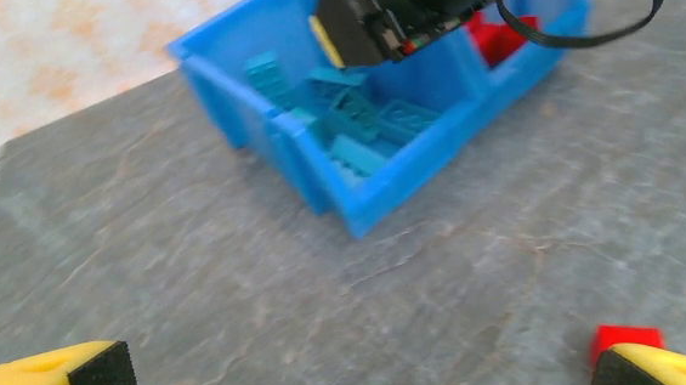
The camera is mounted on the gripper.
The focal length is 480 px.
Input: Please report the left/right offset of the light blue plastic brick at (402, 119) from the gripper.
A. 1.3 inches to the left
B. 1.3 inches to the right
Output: B
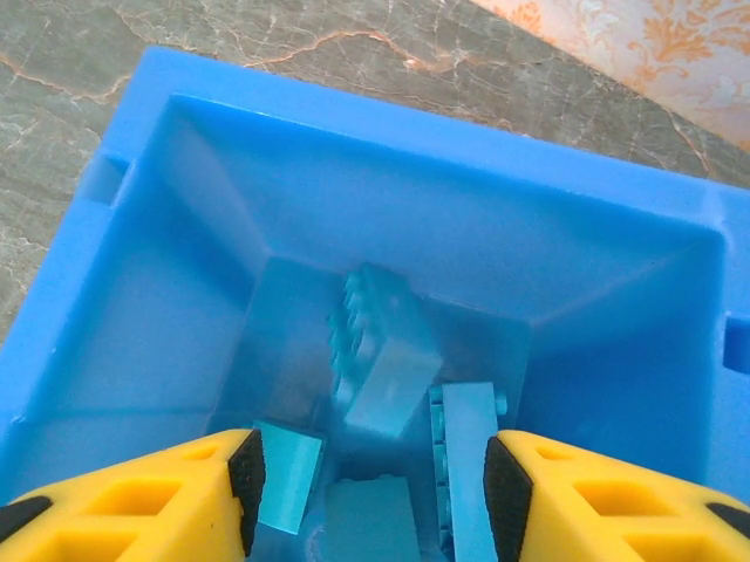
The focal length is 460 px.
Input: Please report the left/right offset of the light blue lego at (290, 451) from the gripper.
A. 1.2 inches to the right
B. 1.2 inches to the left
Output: B
